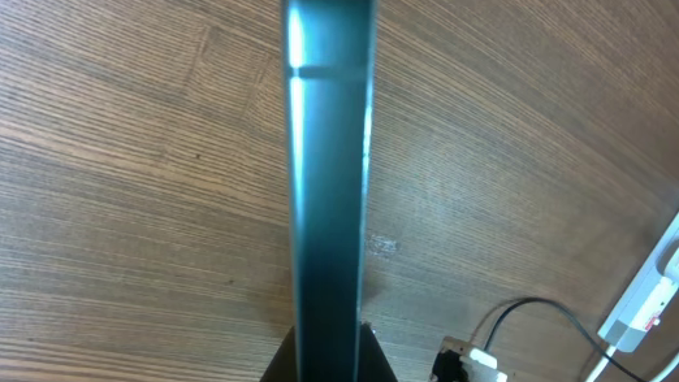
For this image, determine the depth of the spot at (133,248).
Answer:
approximately 259 millimetres
The spot at (55,18) or the spot at (415,125), which one's closer?
Answer:
the spot at (55,18)
Can you tell how far the spot at (654,226) is from the camera?
Answer:
approximately 472 millimetres
Can you tell how far the spot at (18,5) is from the camera?
Answer:
approximately 201 millimetres
From where this photo was taken, how far away is the spot at (539,116)?
Answer:
approximately 351 millimetres
If I'm looking through this camera, how far away is the spot at (42,22)?
Answer:
approximately 207 millimetres
Calculate the distance from the spot at (654,226) to the spot at (18,5).
Answer:
approximately 590 millimetres
